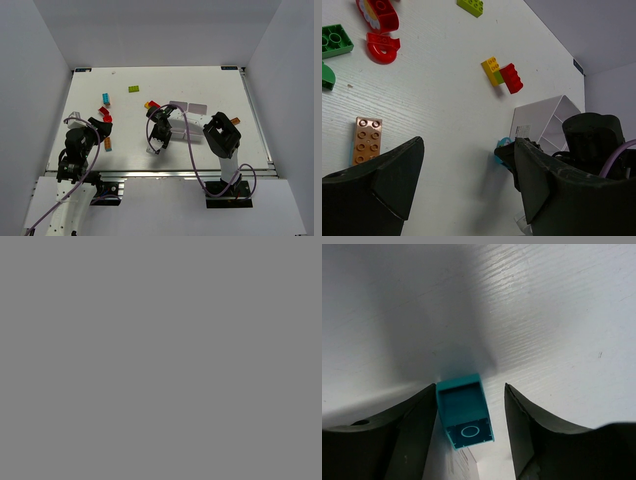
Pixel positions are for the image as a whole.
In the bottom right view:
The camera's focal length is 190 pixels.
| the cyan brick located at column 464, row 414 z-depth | 12.9 cm |
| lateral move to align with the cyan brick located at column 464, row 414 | left: 0.3 cm |
